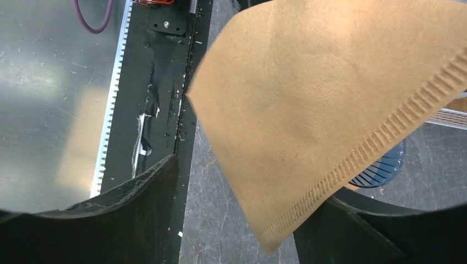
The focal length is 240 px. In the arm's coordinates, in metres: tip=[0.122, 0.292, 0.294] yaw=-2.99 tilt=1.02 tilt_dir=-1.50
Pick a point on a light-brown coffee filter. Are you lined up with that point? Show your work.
Light-brown coffee filter: at (328, 73)
Going straight down, the gripper lands at: (229, 160)
Offset right in the picture ≈ 0.025 m
Offset up in the picture ≈ 0.027 m
Picture right, in the arm's axes = (cos(yaw), sin(yaw)) = (cos(-2.99), sin(-2.99)) = (-0.989, -0.151)
Picture up, in the arm's axes = (-sin(yaw), cos(yaw)) = (0.151, -0.989)
Move = offset right * picture right + offset up * picture up = 0.025 * (-0.989, -0.151) + 0.027 * (0.151, -0.989) = (-0.021, -0.030) m
Goal = tip + move = (0.122, 0.292) + (-0.021, -0.030) = (0.101, 0.262) m
Distance to move = sqrt((-0.021)^2 + (-0.030)^2) = 0.037 m
Lined up (within 0.02 m)? 0.037 >= 0.02, so no
